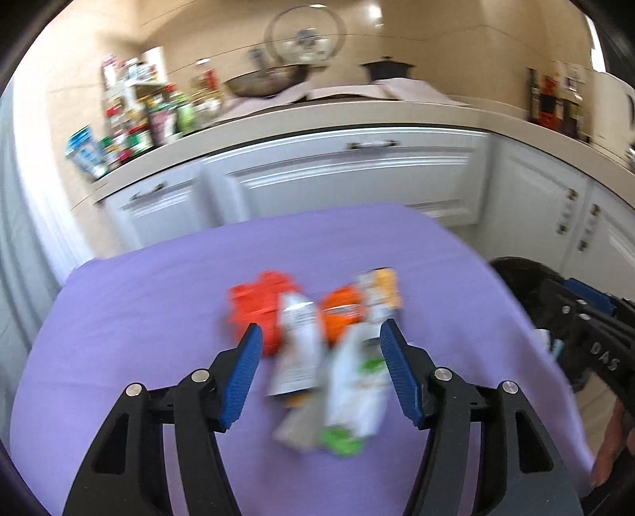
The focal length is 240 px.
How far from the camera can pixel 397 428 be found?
13.1 centimetres

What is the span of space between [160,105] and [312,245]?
749 mm

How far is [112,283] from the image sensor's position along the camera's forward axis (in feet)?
0.992

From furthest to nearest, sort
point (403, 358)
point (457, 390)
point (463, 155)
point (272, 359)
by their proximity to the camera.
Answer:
1. point (463, 155)
2. point (272, 359)
3. point (403, 358)
4. point (457, 390)

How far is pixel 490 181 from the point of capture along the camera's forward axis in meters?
0.592

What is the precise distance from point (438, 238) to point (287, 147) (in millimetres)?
372

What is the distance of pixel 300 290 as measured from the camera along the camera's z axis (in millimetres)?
251

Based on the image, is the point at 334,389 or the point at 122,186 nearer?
the point at 334,389

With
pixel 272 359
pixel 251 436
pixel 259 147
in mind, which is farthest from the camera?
pixel 259 147

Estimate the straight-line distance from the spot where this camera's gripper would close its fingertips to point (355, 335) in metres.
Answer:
0.041

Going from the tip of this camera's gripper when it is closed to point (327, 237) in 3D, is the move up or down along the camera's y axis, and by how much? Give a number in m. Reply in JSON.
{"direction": "up", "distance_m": 0.074}

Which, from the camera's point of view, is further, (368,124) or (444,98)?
(444,98)

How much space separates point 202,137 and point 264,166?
0.571ft

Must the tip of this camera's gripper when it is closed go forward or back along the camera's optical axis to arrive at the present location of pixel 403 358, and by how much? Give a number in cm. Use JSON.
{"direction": "back", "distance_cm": 4.4}

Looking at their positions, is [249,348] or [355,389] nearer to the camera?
[249,348]

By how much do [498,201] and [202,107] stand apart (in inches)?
36.80

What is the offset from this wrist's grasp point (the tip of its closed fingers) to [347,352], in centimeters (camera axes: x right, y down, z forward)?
(1.8, 2.2, 2.3)

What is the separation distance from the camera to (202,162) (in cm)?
47.2

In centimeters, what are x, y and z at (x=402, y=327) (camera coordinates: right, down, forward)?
(7.0, 5.2, 19.7)

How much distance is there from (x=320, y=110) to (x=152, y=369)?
56.0cm

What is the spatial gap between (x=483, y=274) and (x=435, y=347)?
11.8cm

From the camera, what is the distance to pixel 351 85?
0.864m

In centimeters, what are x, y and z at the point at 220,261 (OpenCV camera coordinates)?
(-13.7, -0.7, 31.1)

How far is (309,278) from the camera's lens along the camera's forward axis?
0.263m

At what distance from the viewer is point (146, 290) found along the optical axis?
0.281 meters

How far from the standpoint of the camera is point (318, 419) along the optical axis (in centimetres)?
12.6

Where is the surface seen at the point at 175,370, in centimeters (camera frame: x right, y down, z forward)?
(-13.5, 9.7, 18.2)
